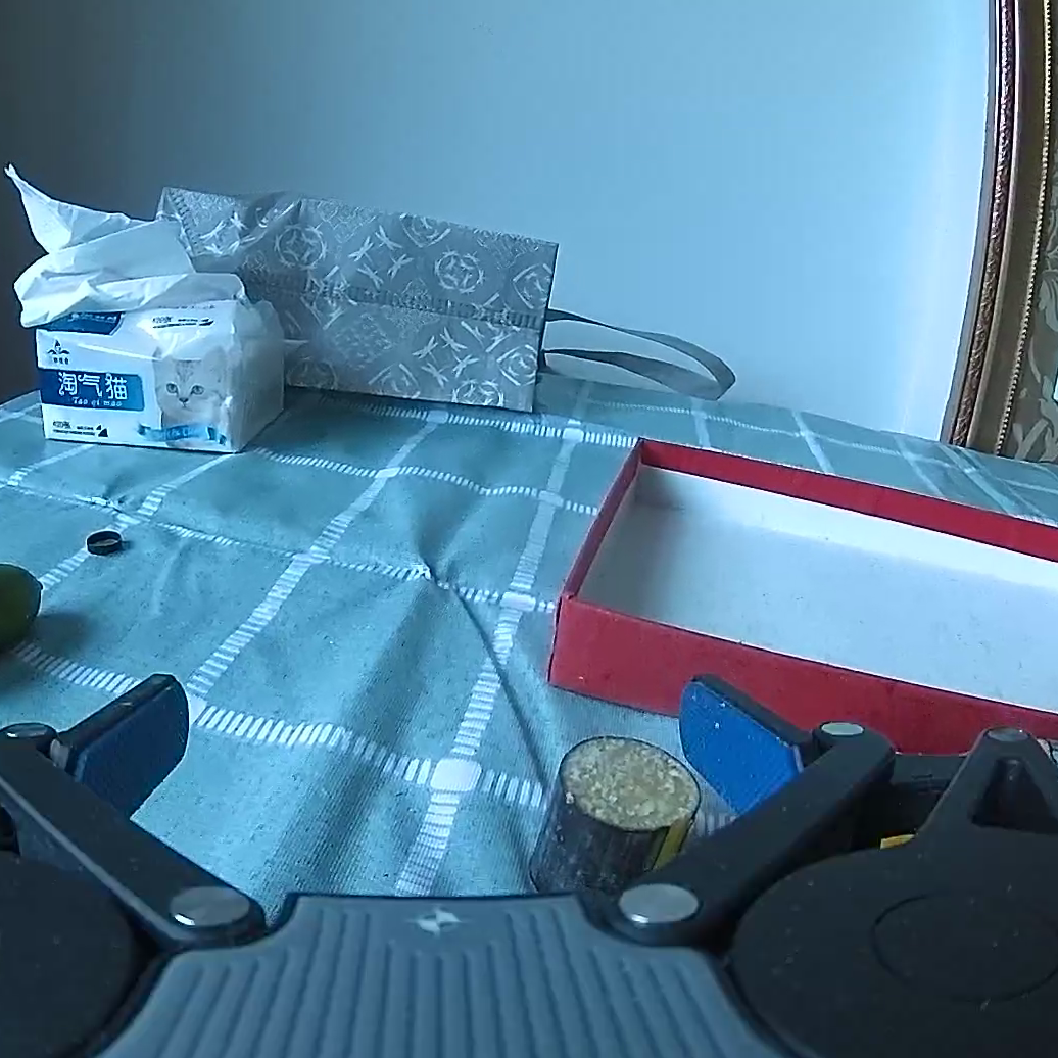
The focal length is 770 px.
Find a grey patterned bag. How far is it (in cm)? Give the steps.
Pixel: (390, 304)
Edges: (364, 392), (387, 215)
Size in pixels = √((387 − 364)² + (392 − 215)²) = 178 px
True size ≈ 12.0 cm
Distance = focal length × true size / size in pixels = 770 × 12.0 / 178 = 51.9 cm
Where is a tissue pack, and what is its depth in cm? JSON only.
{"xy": [169, 378], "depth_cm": 39.2}
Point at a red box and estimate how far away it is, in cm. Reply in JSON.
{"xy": [929, 622], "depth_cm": 28.7}
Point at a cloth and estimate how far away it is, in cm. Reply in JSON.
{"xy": [344, 590], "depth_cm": 29.2}
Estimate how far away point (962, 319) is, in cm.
59.8
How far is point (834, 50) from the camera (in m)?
0.598
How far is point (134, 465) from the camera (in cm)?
39.1
